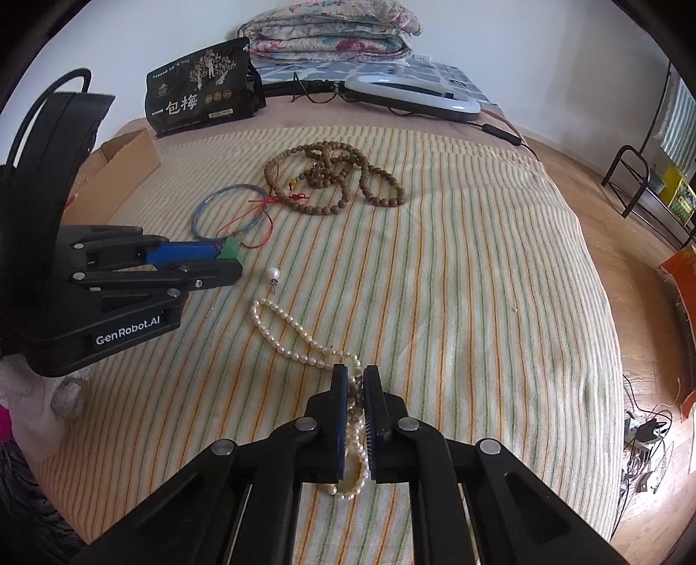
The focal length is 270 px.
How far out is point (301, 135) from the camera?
0.276 meters

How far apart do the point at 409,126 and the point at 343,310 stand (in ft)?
0.978

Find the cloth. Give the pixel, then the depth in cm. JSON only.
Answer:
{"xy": [457, 260], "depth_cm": 17.7}

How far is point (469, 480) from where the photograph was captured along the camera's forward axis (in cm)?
5.6

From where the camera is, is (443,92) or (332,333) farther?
(443,92)

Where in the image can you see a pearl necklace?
[286, 337]

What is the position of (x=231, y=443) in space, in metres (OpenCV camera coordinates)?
(-0.032, 0.039, 0.061)

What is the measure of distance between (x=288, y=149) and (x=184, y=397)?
0.809ft

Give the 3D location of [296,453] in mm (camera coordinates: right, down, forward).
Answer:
(-14, 40, 62)

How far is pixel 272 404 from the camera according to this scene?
0.129 m

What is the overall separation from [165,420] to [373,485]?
12.2cm

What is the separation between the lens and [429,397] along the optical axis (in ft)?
0.428

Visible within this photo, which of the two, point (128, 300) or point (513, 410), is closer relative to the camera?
point (128, 300)

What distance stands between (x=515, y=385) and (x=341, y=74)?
86.3 centimetres

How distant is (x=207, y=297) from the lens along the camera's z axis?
16.3 cm

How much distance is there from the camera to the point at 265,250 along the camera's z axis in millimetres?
181

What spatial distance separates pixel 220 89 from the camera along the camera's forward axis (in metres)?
0.294

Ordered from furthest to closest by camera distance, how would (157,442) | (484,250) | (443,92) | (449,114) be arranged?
1. (443,92)
2. (449,114)
3. (484,250)
4. (157,442)

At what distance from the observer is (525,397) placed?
0.126 meters
